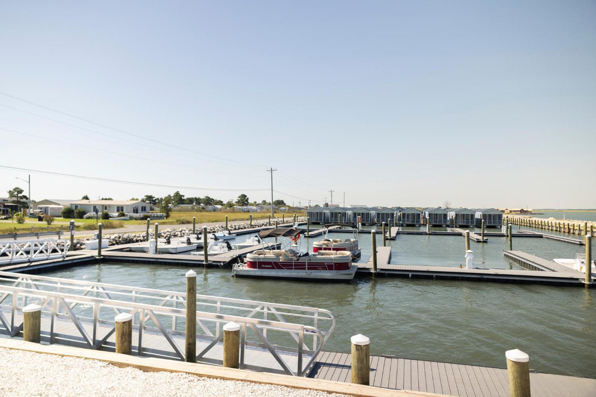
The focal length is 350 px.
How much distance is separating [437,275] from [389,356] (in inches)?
489

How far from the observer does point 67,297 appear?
7.26m

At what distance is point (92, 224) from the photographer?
4600cm

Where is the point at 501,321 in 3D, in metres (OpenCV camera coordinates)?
(7.34, 4.44, 12.58)

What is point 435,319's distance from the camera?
12.7m

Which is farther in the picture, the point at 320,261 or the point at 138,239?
the point at 138,239

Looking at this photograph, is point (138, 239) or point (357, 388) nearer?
point (357, 388)

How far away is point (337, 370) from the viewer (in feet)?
23.8

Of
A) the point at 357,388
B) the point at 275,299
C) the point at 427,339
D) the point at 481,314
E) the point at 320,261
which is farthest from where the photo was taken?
the point at 320,261

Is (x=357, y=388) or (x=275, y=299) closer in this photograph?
(x=357, y=388)

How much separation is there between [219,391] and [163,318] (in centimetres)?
806

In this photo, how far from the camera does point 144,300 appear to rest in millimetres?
13898

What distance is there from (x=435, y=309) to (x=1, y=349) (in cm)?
1344

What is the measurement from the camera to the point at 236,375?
5.64 meters

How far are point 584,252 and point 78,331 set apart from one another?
39518mm

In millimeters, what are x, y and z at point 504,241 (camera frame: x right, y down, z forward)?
(23468, 4933, 39531)

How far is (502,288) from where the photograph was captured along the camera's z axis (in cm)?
1753

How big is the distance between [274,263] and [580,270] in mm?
17126

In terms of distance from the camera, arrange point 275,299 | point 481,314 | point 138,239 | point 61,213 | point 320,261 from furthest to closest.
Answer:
point 61,213, point 138,239, point 320,261, point 275,299, point 481,314

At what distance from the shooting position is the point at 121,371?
18.9 ft

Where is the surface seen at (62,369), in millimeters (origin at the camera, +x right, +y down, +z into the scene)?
(-3901, 2837, 5781)

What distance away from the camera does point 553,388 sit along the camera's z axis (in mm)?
6668

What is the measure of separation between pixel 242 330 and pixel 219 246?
71.4 ft
